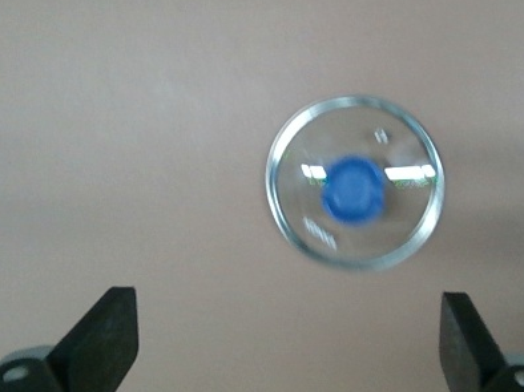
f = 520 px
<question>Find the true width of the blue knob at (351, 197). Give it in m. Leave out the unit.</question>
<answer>0.053</answer>
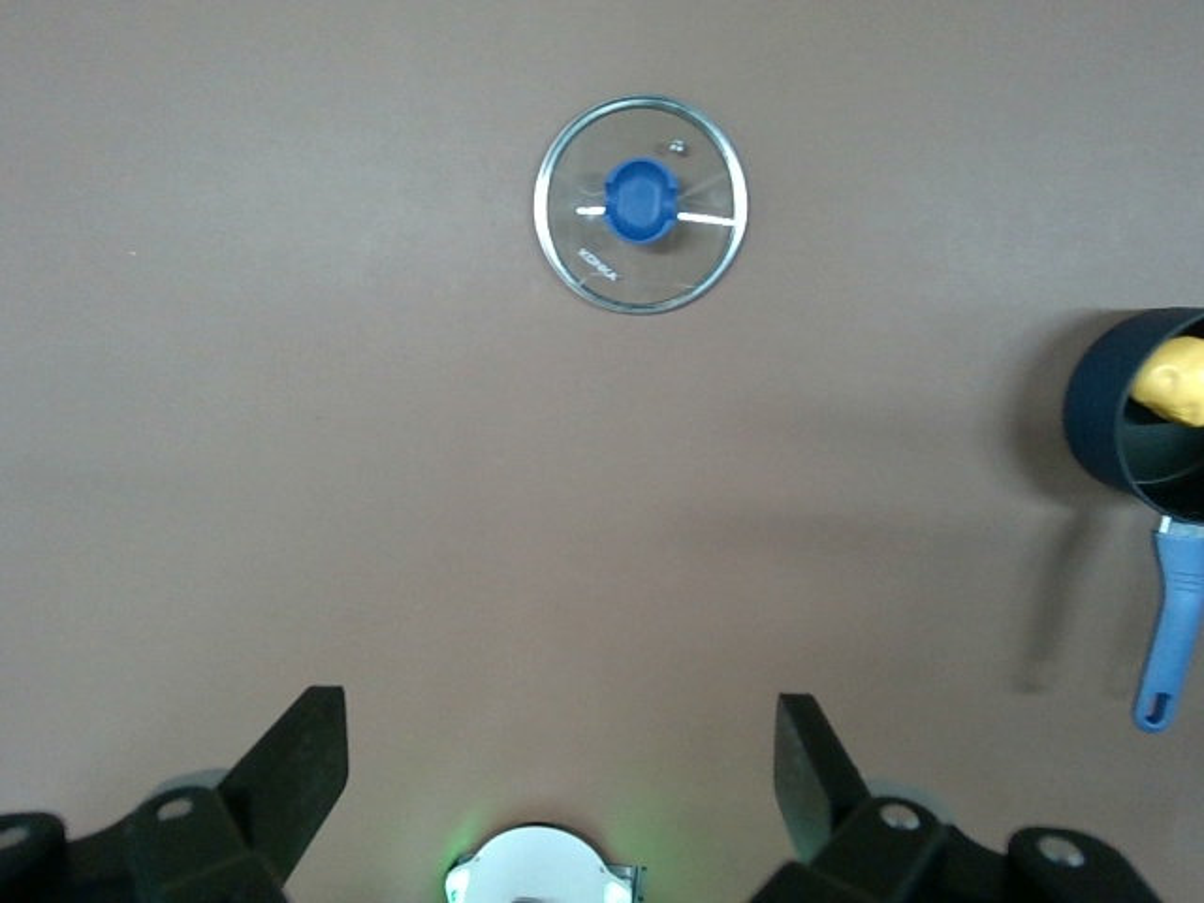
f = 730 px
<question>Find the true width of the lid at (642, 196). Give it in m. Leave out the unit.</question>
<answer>0.173</answer>
